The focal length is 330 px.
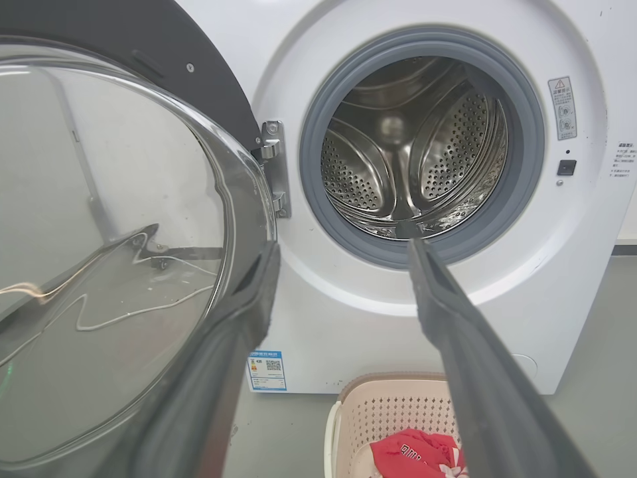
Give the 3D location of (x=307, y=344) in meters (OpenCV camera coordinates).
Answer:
(-0.020, 0.189, 0.597)

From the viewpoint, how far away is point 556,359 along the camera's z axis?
556 mm

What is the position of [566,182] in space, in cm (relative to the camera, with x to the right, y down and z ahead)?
(35.2, -8.0, 42.8)

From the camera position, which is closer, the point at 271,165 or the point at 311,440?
the point at 271,165

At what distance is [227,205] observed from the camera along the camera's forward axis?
34.4cm

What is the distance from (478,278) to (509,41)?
0.340 m

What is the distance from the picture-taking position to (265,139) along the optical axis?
17.92 inches

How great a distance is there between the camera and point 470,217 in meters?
0.512

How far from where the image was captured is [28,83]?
203mm

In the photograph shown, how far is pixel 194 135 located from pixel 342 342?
0.431 m

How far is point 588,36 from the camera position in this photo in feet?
1.094

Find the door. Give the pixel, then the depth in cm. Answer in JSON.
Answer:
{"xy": [194, 46], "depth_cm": 30.4}

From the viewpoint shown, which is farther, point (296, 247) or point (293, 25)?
point (296, 247)

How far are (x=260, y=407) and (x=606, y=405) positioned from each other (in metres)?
0.701

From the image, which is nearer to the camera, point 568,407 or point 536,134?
point 536,134

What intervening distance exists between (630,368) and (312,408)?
2.346 feet

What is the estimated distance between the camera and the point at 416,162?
81.5 cm

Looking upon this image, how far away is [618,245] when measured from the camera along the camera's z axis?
101.5 cm
